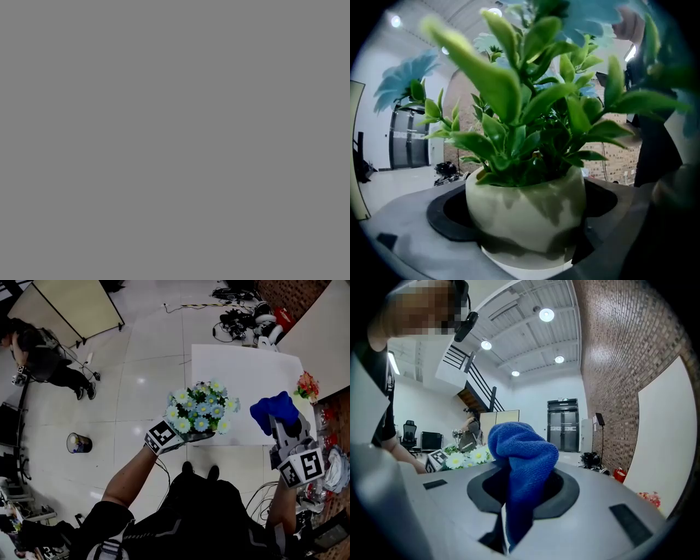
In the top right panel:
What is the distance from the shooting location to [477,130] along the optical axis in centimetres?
207.2

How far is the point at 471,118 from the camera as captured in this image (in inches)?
85.94

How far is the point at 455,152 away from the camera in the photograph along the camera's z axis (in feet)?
7.767

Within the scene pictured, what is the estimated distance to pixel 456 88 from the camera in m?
2.723

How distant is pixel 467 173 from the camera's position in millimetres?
1682

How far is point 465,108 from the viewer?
2.326 metres
